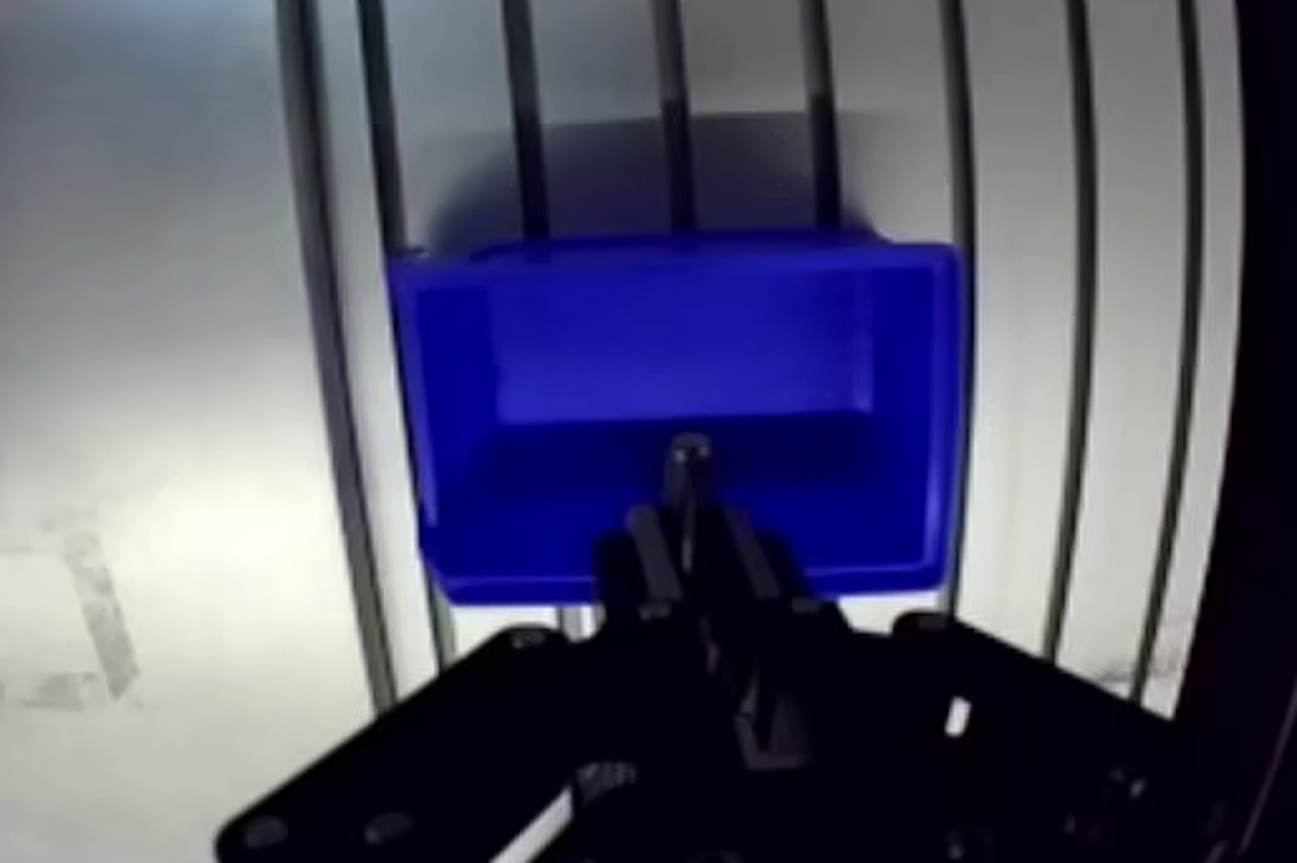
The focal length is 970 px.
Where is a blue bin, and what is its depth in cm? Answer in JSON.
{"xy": [594, 346], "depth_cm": 33.3}
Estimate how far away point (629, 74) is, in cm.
30.5
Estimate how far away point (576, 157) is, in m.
0.316
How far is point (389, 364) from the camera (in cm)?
34.8
